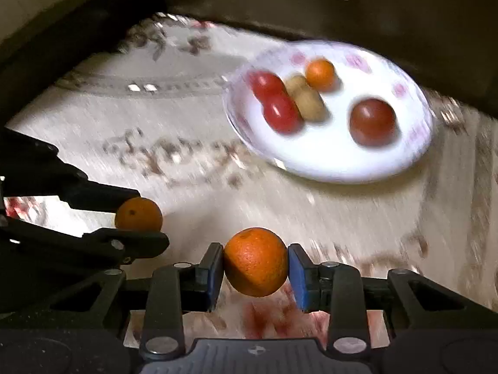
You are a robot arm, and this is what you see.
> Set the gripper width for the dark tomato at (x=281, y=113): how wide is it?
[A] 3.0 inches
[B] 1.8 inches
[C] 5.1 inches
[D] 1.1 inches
[D]
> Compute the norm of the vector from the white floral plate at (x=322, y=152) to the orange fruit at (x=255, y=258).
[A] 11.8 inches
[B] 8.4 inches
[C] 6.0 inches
[C]
